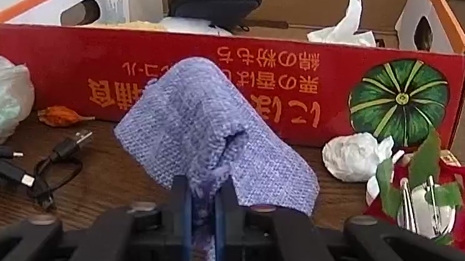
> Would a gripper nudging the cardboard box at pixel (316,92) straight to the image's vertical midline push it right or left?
Left.
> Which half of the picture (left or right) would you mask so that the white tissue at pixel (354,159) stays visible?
Left.
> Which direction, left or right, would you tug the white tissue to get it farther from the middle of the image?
Right.
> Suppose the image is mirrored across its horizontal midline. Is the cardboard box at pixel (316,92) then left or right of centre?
Right.
